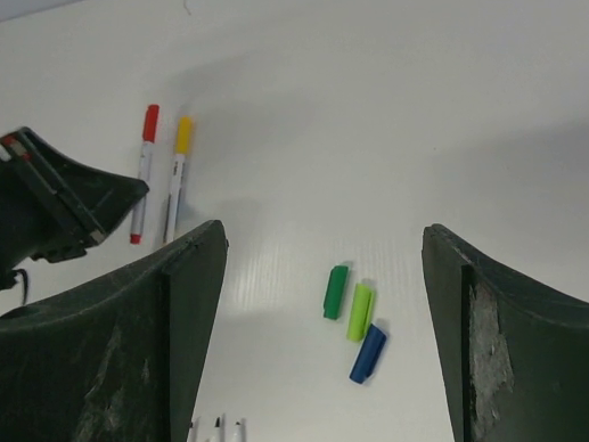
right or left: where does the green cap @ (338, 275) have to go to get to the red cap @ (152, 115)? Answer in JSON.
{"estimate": "left"}
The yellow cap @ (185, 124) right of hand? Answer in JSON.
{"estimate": false}
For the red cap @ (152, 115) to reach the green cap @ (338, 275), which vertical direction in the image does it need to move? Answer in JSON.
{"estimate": "down"}
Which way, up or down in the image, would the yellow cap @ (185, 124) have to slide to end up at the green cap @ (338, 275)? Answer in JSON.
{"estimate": "down"}
